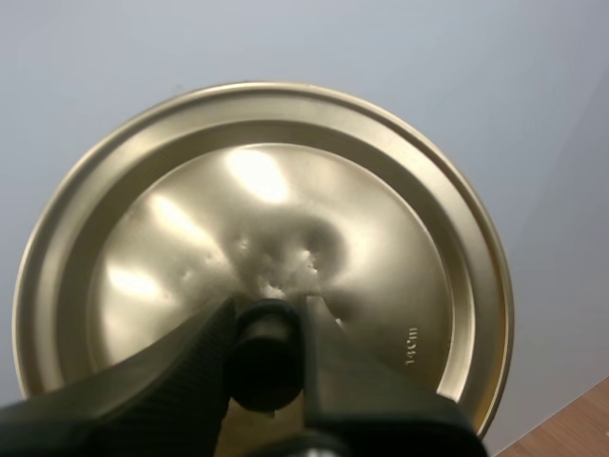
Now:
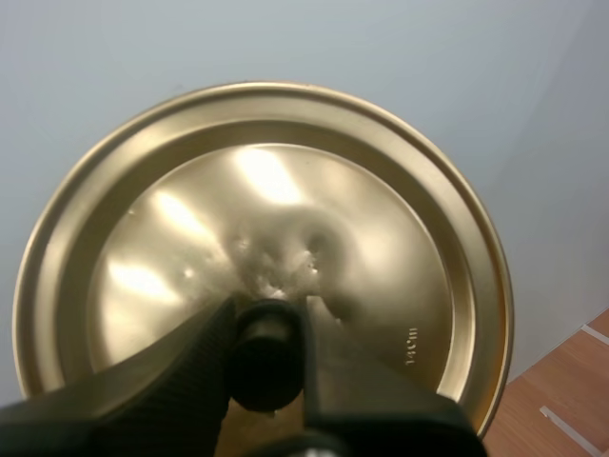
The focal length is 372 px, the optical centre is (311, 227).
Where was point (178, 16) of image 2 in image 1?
[231, 59]
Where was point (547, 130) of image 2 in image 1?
[595, 139]
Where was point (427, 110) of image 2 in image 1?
[466, 127]
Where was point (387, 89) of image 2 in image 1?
[426, 109]
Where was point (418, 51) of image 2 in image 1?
[454, 72]
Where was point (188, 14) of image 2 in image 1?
[240, 56]
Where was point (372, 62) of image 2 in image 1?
[410, 85]
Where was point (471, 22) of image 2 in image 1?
[507, 39]
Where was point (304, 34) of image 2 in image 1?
[344, 65]
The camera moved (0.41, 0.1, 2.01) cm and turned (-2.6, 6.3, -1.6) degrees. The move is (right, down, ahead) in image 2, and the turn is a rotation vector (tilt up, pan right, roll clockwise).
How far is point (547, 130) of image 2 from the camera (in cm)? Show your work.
Match in image 1: (595, 139)
Lens distortion: small
Corrected for the turn = (595, 139) rotated by (2.6, -6.3, 1.6) degrees = (540, 135)
Parallax in x = 540 - 547 = -7 px, too small to triangulate
Estimated depth ≈ 46.4 cm
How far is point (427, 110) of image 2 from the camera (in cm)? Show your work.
Match in image 1: (466, 127)
Lens distortion: small
Corrected for the turn = (466, 127) rotated by (2.6, -6.3, 1.6) degrees = (424, 117)
Parallax in y = 117 - 110 = 7 px, too small to triangulate
Estimated depth ≈ 39.6 cm
